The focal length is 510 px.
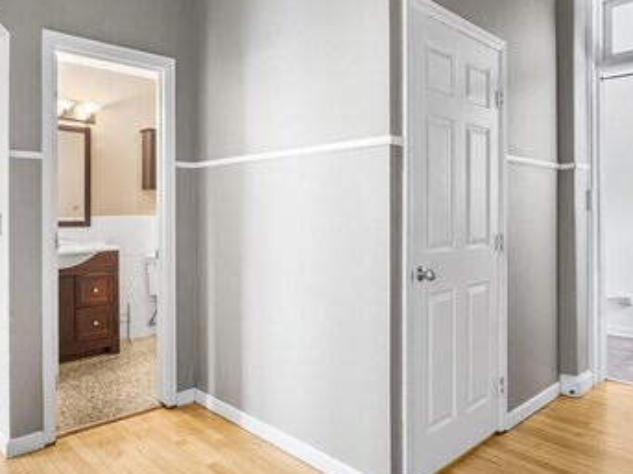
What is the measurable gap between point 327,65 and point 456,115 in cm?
69

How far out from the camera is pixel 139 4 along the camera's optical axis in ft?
9.79

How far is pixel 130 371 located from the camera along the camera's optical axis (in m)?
3.97

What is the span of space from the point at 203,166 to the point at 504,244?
1864mm

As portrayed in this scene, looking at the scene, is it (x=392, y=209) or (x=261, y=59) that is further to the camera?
(x=261, y=59)

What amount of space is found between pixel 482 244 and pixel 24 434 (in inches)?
102

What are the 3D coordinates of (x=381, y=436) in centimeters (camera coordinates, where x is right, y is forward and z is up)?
(27, 226, -85)

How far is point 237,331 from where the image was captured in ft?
10.0

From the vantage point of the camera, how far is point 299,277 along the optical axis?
8.65ft

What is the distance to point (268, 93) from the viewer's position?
9.04 feet

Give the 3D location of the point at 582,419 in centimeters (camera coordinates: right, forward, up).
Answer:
(157, 319, -108)

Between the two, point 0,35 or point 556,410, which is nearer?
point 0,35

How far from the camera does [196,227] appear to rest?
3310 millimetres

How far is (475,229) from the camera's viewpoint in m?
2.73

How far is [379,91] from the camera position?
2.19 m

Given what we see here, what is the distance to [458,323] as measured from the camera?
2629mm

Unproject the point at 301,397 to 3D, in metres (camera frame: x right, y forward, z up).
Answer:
(-0.08, 2.64, -0.80)

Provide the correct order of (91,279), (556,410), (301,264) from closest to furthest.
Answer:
(301,264) < (556,410) < (91,279)

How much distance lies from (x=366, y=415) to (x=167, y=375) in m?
1.47

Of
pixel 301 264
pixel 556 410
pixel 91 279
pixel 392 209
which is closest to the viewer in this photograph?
pixel 392 209

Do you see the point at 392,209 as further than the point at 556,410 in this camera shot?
No

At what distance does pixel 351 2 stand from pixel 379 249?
1.13m

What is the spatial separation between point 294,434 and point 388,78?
180cm
